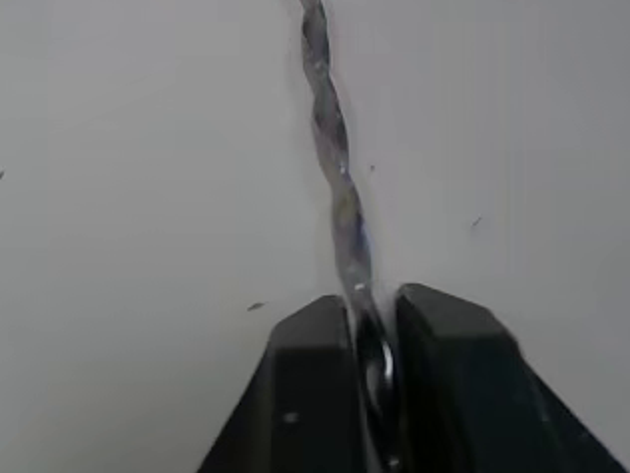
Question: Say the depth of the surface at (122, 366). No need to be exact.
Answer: around 10 cm

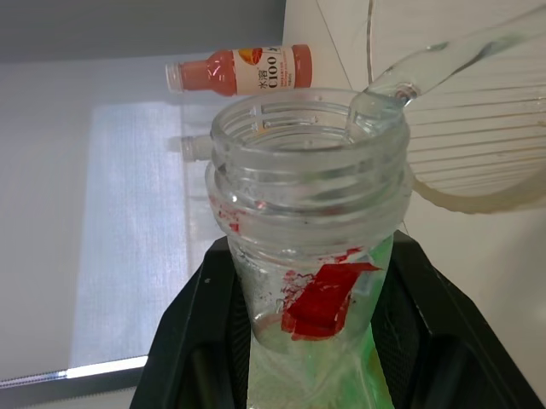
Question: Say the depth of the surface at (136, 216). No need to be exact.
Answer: around 77 cm

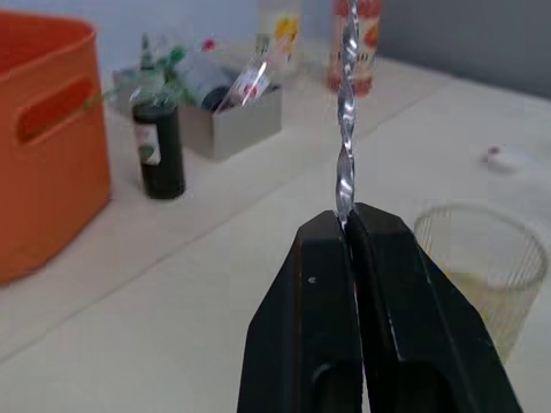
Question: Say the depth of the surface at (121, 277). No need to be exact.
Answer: around 34 cm

